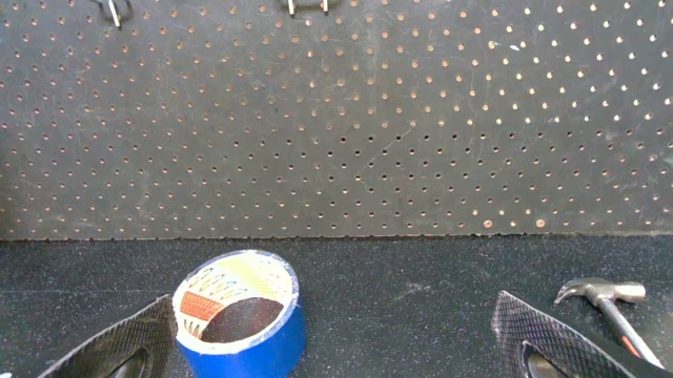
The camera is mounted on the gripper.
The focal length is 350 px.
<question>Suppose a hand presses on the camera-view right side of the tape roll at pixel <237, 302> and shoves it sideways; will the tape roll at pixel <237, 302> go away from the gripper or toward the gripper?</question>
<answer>away from the gripper</answer>
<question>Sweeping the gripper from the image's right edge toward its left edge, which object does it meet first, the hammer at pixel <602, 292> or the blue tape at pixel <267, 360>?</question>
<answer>the hammer</answer>
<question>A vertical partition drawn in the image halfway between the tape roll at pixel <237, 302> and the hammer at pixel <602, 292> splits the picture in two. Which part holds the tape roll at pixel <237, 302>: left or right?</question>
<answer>left</answer>
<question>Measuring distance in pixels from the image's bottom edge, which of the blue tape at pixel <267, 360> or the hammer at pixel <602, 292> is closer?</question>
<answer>the blue tape</answer>
